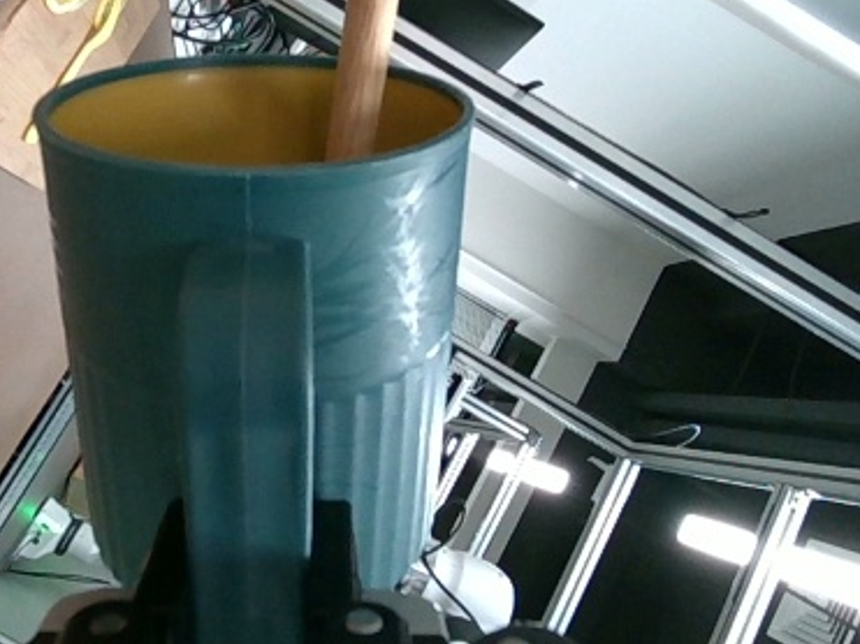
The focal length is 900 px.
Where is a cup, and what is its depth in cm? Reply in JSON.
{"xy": [256, 339], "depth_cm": 12.5}
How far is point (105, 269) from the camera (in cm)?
15.0
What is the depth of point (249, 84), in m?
0.211
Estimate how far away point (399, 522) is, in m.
0.178
